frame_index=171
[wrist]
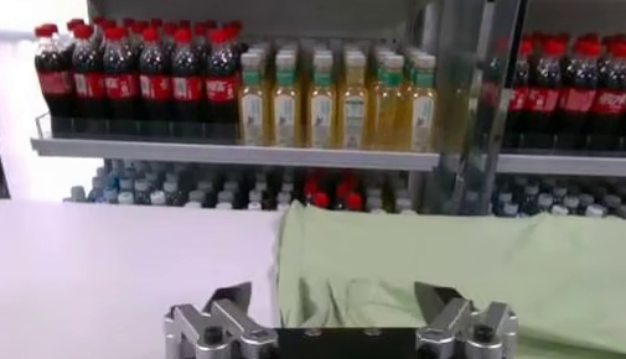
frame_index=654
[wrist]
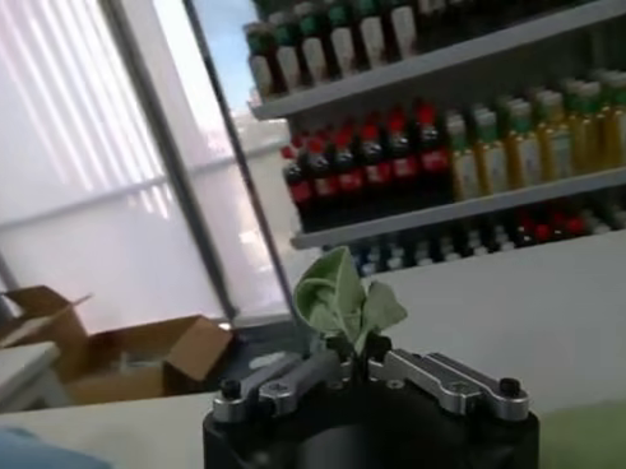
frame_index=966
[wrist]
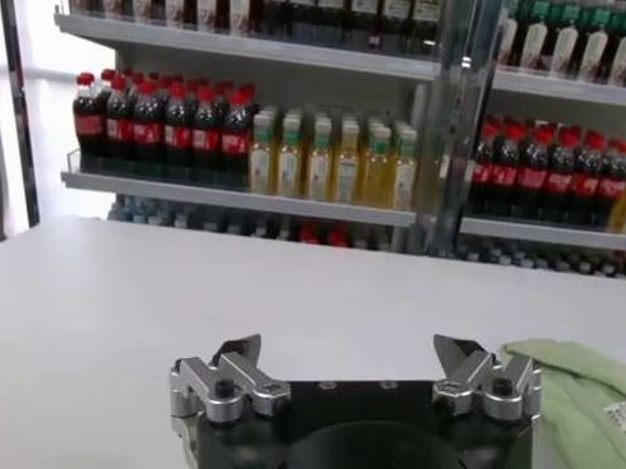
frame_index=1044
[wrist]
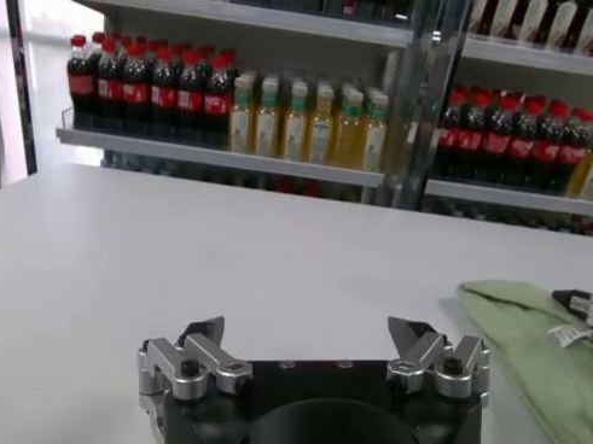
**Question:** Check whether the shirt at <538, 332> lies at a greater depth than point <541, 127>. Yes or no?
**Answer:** no

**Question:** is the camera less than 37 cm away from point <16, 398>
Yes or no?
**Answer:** yes

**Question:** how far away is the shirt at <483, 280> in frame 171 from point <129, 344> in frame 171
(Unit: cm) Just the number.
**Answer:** 26.1

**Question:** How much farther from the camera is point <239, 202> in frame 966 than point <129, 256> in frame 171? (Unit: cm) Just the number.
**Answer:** 71.6

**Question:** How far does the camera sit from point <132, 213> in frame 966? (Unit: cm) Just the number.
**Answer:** 127.1

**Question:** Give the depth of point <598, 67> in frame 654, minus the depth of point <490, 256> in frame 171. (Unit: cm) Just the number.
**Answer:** 79.8

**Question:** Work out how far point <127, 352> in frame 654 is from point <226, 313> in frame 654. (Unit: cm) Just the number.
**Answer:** 58.6

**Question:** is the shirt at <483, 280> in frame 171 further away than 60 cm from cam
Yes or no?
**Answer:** no

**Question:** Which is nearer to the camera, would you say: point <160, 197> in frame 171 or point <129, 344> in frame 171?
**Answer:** point <129, 344> in frame 171

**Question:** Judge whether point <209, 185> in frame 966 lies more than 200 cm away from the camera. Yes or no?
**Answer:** no

